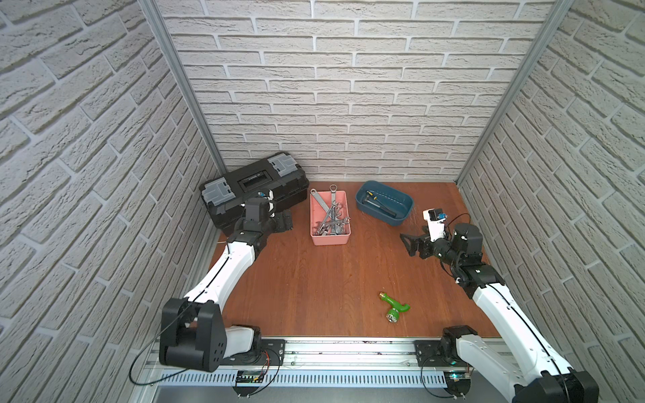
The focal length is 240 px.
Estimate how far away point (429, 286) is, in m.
0.892
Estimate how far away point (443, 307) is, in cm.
84.8
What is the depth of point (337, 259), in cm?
96.7
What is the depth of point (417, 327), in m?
0.809
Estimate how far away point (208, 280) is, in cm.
47.9
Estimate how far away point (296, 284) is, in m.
0.897
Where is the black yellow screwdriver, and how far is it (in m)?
(369, 191), 1.157 m
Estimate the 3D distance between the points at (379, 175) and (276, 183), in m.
0.545
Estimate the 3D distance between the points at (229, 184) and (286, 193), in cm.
22.3
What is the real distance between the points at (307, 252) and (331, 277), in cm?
13.9
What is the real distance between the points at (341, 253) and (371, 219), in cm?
21.2
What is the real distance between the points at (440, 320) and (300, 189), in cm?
71.6
